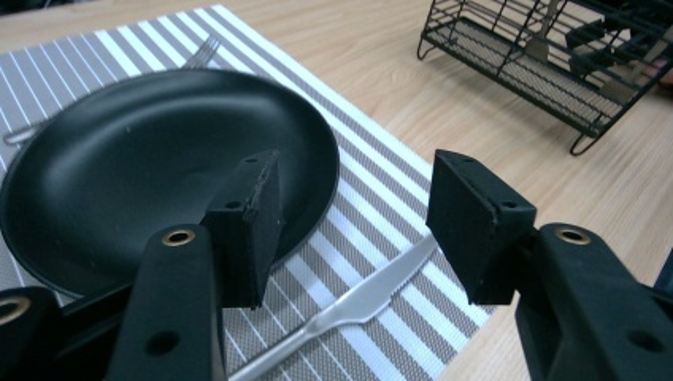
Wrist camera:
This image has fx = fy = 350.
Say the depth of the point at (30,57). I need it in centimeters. 33.2 cm
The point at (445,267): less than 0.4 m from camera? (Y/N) Y
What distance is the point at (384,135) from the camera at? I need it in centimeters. 31.0 cm
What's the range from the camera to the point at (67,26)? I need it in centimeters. 37.3 cm
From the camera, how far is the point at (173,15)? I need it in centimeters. 41.0 cm
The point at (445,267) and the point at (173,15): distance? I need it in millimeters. 415 mm
